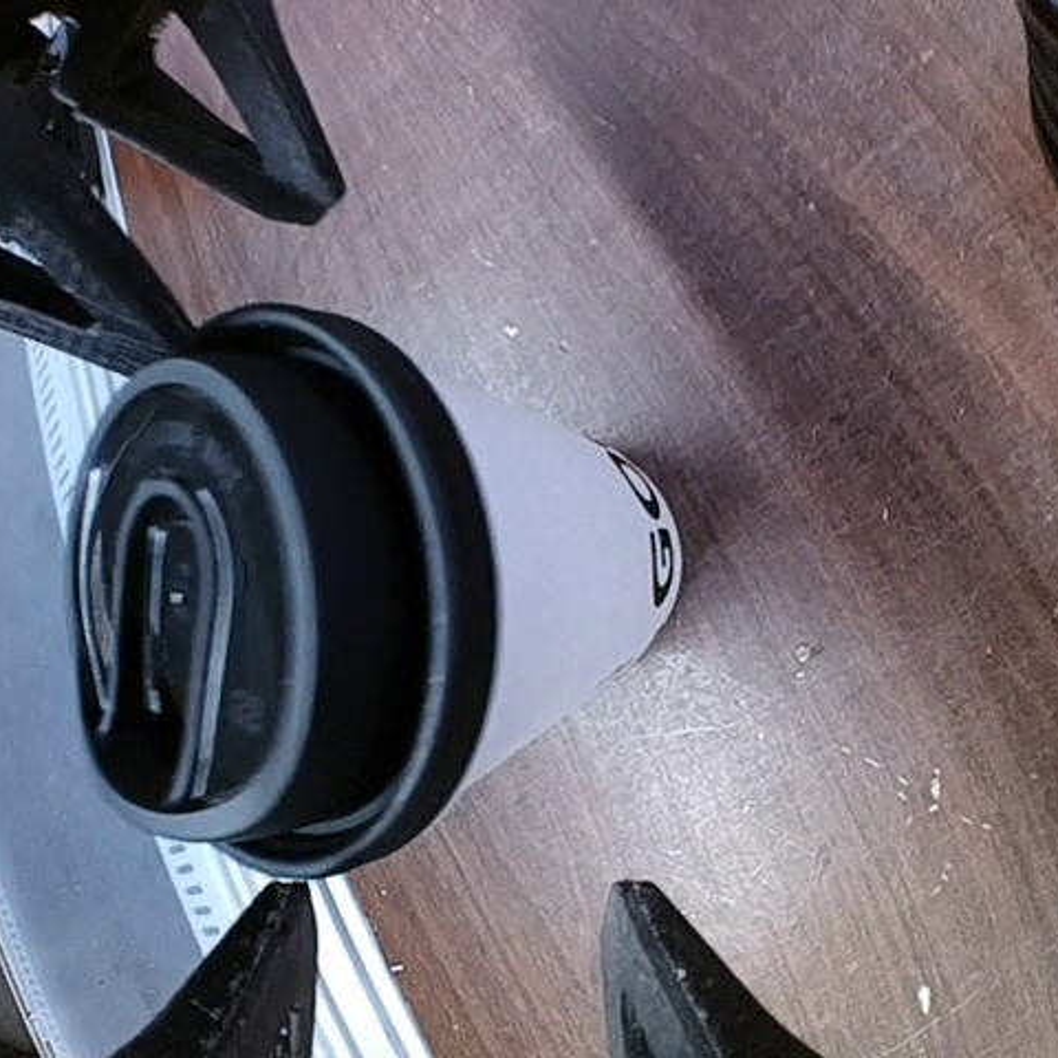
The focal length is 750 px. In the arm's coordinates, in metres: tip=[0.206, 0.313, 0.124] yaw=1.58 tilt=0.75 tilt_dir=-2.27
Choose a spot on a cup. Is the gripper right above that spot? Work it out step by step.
Cup: at (355, 574)
Going straight down, the gripper lands at: (705, 744)
Error right in the picture ≈ -0.003 m
Error up in the picture ≈ 0.049 m
Picture right, in the arm's axes = (cos(yaw), sin(yaw)) = (cos(1.58), sin(1.58)) = (-0.009, 1.000)
Picture up, in the arm's axes = (-sin(yaw), cos(yaw)) = (-1.000, -0.009)
Move = error right · picture right + error up · picture up = -0.003 · (-0.009, 1.000) + 0.049 · (-1.000, -0.009) = (-0.049, -0.003) m
Target = tip + move = (0.206, 0.313) + (-0.049, -0.003) = (0.157, 0.310) m
Length of the move = √((-0.049)² + (-0.003)²) = 0.049 m
Lined up (within 0.02 m)? 0.049 ≥ 0.02, so no
